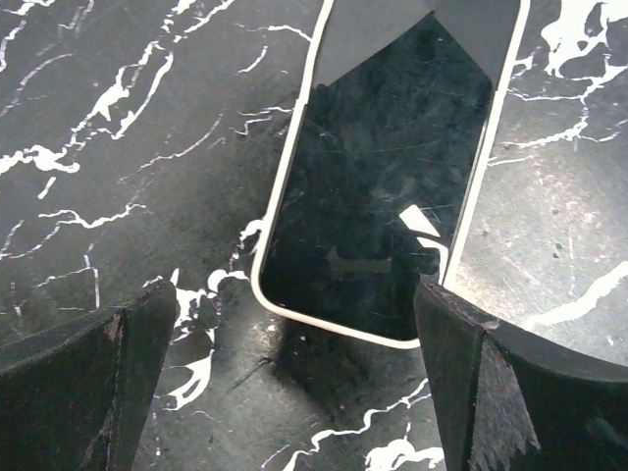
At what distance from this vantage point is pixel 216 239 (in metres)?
0.181

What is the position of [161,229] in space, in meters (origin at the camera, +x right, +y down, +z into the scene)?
(-0.066, -0.003, 0.183)

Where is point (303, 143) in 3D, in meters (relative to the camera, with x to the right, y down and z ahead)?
(-0.004, -0.037, 0.172)

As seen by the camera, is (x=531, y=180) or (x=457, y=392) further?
(x=531, y=180)

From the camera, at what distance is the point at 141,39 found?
0.601 feet

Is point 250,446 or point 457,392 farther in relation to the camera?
point 250,446

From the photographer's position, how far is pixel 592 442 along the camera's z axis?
0.196 feet

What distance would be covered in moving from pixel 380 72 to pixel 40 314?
0.588 feet

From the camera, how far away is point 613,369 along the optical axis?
0.073 metres

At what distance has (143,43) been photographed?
0.183m

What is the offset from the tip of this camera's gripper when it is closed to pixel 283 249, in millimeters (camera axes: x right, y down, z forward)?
(-5, -13, 22)

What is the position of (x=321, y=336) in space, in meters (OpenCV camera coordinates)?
(0.003, 0.042, 0.177)

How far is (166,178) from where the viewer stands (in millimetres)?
183

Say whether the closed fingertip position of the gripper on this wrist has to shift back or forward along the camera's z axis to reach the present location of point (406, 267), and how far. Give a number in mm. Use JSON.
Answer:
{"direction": "forward", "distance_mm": 19}

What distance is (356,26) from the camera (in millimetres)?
174

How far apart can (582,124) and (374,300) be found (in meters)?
0.109

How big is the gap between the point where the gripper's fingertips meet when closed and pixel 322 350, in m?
0.042

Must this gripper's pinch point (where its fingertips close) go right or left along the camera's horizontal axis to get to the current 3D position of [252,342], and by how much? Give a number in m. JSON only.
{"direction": "left", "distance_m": 0.019}

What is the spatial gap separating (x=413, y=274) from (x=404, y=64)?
0.271 feet

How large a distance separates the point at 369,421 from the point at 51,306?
0.483 feet

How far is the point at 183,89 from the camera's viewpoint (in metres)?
0.182

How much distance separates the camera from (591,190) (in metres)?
0.169

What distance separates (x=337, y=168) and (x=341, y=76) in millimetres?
37

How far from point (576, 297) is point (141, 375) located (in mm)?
163

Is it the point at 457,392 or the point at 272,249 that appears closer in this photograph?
the point at 457,392
